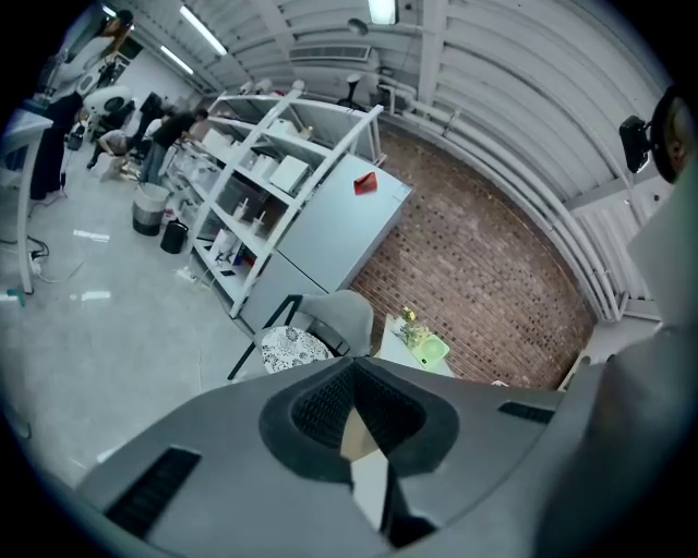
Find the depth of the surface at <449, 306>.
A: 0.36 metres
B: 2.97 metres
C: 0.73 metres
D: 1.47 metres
D
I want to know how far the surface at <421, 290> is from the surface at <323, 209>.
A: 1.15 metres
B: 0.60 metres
A
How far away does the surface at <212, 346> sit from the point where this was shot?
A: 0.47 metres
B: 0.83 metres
B
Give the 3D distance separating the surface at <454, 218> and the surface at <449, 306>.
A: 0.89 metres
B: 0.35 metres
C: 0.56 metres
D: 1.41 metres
A
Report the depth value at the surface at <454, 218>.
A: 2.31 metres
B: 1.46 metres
B
